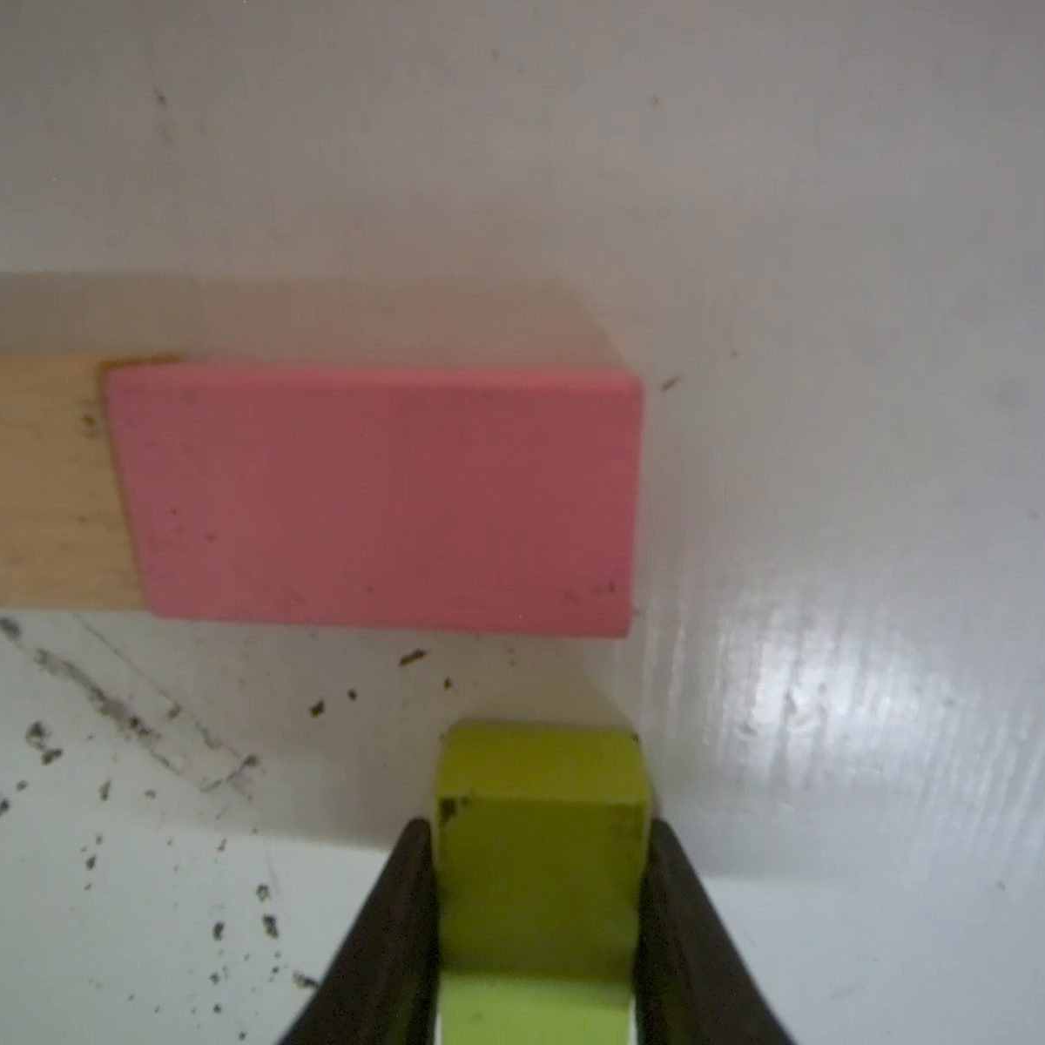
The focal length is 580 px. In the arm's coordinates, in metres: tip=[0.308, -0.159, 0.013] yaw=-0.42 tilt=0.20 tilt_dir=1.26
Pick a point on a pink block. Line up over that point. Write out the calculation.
Pink block: at (375, 507)
Going straight down, the gripper lands at: (540, 849)
Offset right in the image ≈ -0.018 m
Offset up in the image ≈ 0.058 m
Image right, in the arm's axes = (cos(yaw), sin(yaw)) = (cos(-0.42), sin(-0.42)) = (0.913, -0.408)
Image up, in the arm's axes = (-sin(yaw), cos(yaw)) = (0.408, 0.913)
Move = offset right × image right + offset up × image up = -0.018 × (0.913, -0.408) + 0.058 × (0.408, 0.913) = (0.007, 0.060) m
Target = tip + move = (0.308, -0.159) + (0.007, 0.060) = (0.315, -0.099) m
Distance to move = √(0.007² + 0.060²) = 0.060 m
Lined up to begin with (within 0.02 m)? 0.060 ≥ 0.02, so no
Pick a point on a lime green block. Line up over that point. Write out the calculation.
Lime green block: at (539, 851)
Going straight down, the gripper lands at: (540, 849)
Offset right in the image ≈ 0.000 m
Offset up in the image ≈ 0.014 m
Image right, in the arm's axes = (cos(yaw), sin(yaw)) = (cos(-0.42), sin(-0.42)) = (0.913, -0.408)
Image up, in the arm's axes = (-sin(yaw), cos(yaw)) = (0.408, 0.913)
Move = offset right × image right + offset up × image up = 0.000 × (0.913, -0.408) + 0.014 × (0.408, 0.913) = (0.006, 0.013) m
Target = tip + move = (0.308, -0.159) + (0.006, 0.013) = (0.314, -0.146) m
Distance to move = √(0.006² + 0.013²) = 0.014 m
Lined up to begin with (within 0.02 m)? 0.014 < 0.02, so yes
